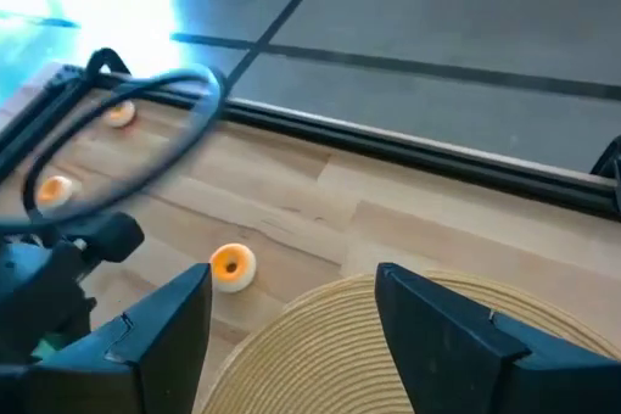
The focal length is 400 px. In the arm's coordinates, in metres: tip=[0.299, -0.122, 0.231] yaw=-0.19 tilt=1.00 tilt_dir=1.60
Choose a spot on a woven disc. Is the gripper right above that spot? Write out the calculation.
Woven disc: at (308, 384)
Where the gripper would land: (381, 412)
Gap right in the picture ≈ -0.053 m
Gap up in the picture ≈ 0.023 m
Picture right, in the arm's axes = (cos(yaw), sin(yaw)) = (cos(-0.19), sin(-0.19)) = (0.982, -0.189)
Picture up, in the arm's axes = (-sin(yaw), cos(yaw)) = (0.189, 0.982)
Move = gap right × picture right + gap up × picture up = -0.053 × (0.982, -0.189) + 0.023 × (0.189, 0.982) = (-0.048, 0.033) m
Goal = tip + move = (0.299, -0.122) + (-0.048, 0.033) = (0.251, -0.089) m
Distance to move = √((-0.048)² + 0.033²) = 0.058 m
Lined up (within 0.02 m)? 0.058 ≥ 0.02, so no
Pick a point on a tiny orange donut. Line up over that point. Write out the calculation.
Tiny orange donut: at (233, 259)
Where the gripper would land: (381, 412)
Gap right in the picture ≈ -0.117 m
Gap up in the picture ≈ 0.138 m
Picture right, in the arm's axes = (cos(yaw), sin(yaw)) = (cos(-0.19), sin(-0.19)) = (0.982, -0.189)
Picture up, in the arm's axes = (-sin(yaw), cos(yaw)) = (0.189, 0.982)
Move = gap right × picture right + gap up × picture up = -0.117 × (0.982, -0.189) + 0.138 × (0.189, 0.982) = (-0.089, 0.158) m
Goal = tip + move = (0.299, -0.122) + (-0.089, 0.158) = (0.210, 0.036) m
Distance to move = √((-0.089)² + 0.158²) = 0.181 m
Already lined up (within 0.02 m)? 0.181 ≥ 0.02, so no
